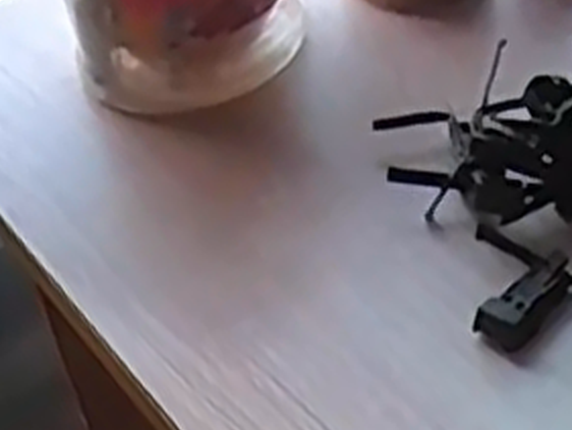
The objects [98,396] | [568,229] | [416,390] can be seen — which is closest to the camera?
[416,390]

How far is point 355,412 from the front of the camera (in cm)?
46.0

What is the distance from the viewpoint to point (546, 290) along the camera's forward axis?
47.4cm

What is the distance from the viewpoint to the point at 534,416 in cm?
44.9

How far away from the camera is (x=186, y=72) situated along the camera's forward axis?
22.85 inches

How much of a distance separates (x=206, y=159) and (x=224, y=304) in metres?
0.094

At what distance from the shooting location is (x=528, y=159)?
1.674 ft

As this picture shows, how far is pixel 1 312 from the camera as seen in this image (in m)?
1.247

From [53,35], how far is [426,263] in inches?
9.92

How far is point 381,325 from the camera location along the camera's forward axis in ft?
1.612

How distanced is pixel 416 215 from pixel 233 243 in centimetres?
8.2

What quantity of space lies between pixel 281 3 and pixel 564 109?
0.176 m

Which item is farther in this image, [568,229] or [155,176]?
[155,176]

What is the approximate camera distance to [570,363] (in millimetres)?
464

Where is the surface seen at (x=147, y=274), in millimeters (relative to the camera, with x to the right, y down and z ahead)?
(-59, 25, 525)

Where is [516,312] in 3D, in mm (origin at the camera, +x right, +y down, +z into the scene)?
(91, 39, 467)

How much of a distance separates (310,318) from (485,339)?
0.245 feet

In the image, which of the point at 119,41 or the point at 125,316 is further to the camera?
the point at 119,41

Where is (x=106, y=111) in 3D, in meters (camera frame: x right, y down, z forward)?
(-0.087, -0.051, 0.607)

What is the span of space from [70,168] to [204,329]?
4.84 inches

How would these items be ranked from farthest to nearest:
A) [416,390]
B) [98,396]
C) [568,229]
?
[98,396] > [568,229] > [416,390]

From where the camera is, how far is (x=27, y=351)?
1.294 meters
